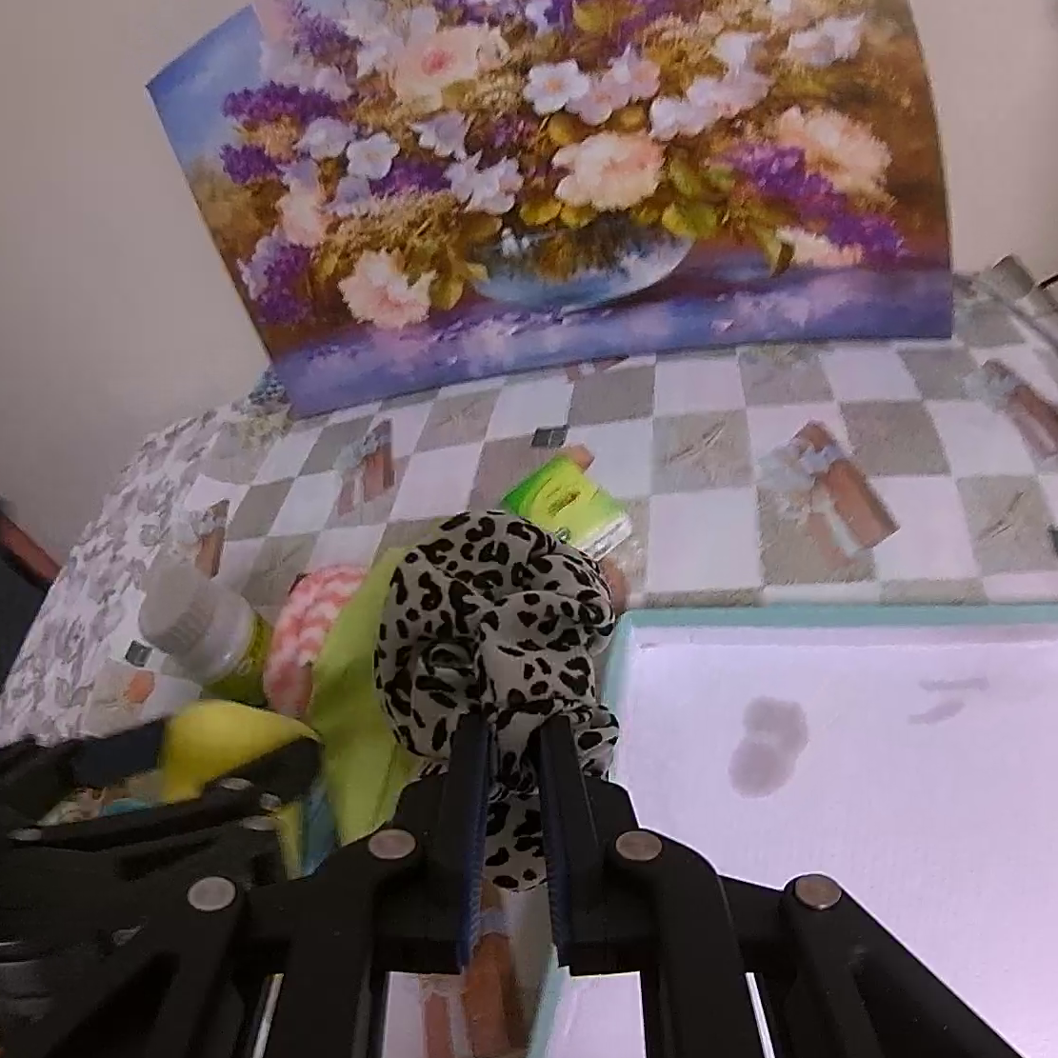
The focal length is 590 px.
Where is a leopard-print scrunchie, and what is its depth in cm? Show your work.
Location: (496, 618)
Edge pixels: (494, 511), (497, 885)
Size in the image = √((497 − 494)² + (885 − 511)²) = 374 px
True size ≈ 9.4 cm
Depth = focal length × true size / size in the image = 590 × 9.4 / 374 = 14.8 cm
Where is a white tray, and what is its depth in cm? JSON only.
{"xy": [957, 794], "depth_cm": 17.9}
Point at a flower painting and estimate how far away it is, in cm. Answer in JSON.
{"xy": [496, 141], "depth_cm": 32.6}
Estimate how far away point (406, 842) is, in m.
0.077
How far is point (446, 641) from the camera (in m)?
0.138
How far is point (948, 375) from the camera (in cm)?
29.6
